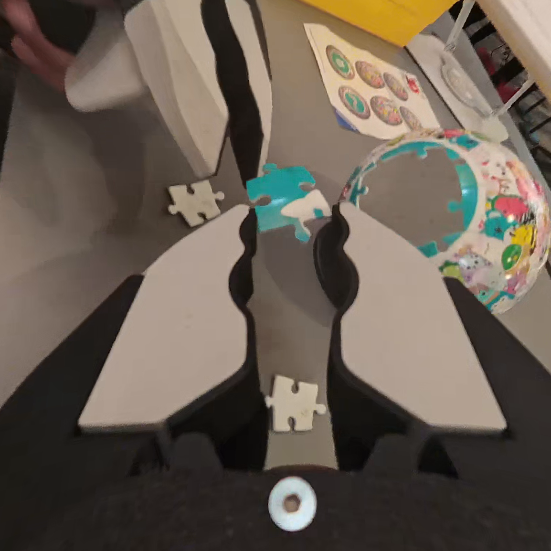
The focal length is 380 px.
Operator: Is the spot at (208, 155) or the spot at (510, 273) the nearer one?
Robot: spot at (208, 155)
Operator: How far back from the lens is the spot at (75, 103)? Measure in cm.
Robot: 14.4
Operator: I want the one farther from the camera, the spot at (414, 312) or the spot at (15, 270).
Robot: spot at (15, 270)
Operator: What's the 3D distance the spot at (206, 304) to the spot at (75, 103)? Measure in cm.
Robot: 10.9
